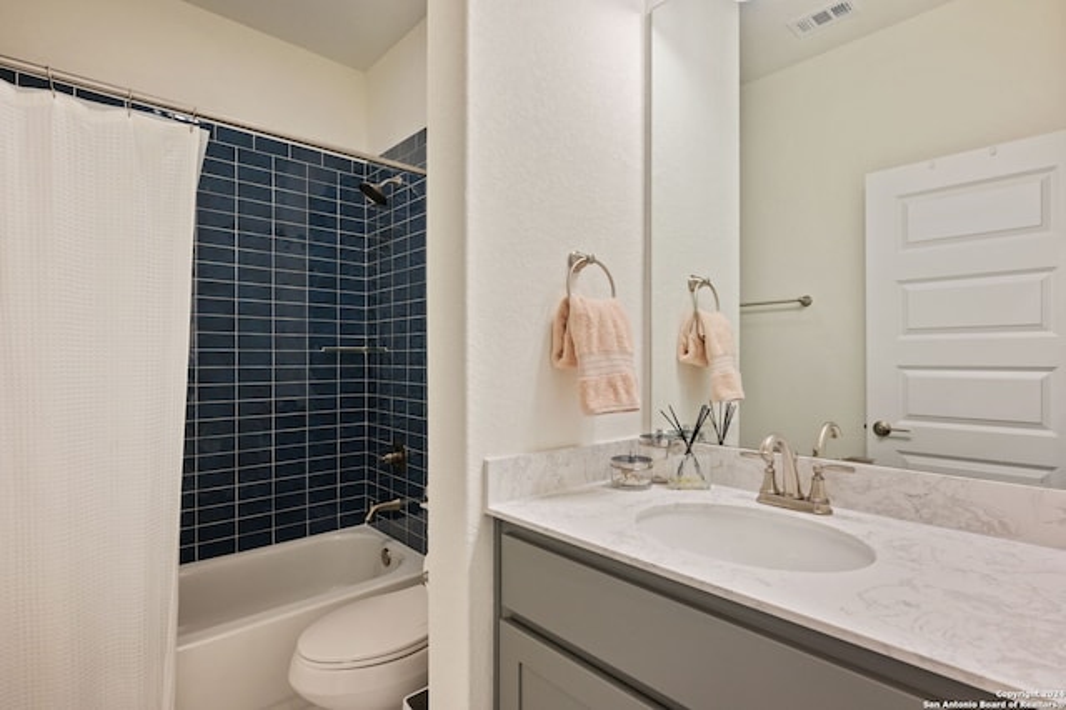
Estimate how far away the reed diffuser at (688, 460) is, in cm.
126.7
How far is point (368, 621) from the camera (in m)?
1.522
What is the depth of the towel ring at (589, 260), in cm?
123.3
